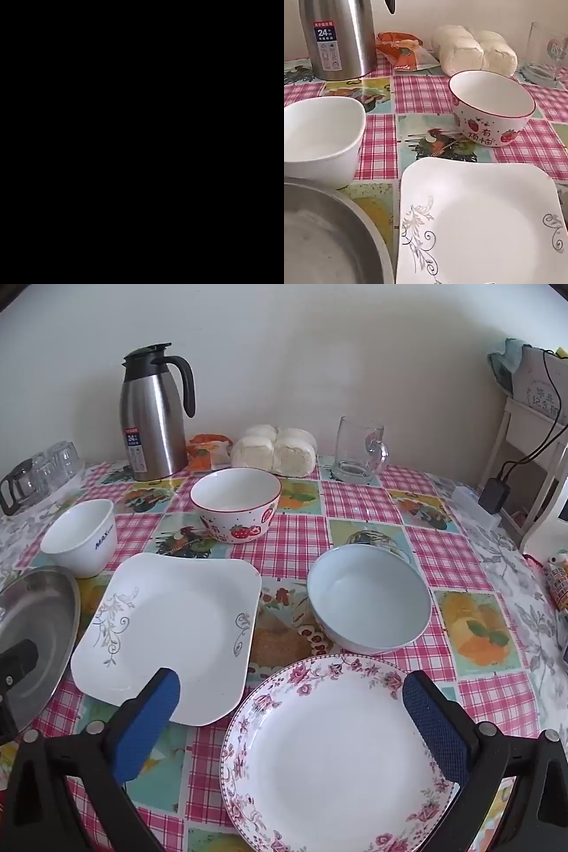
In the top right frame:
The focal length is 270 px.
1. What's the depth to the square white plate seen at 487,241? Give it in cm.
24
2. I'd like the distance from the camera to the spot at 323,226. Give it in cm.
23
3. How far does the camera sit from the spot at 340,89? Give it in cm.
44
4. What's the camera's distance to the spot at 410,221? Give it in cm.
23
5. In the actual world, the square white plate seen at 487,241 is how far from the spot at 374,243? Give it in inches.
4
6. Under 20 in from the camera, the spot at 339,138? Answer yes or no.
Yes
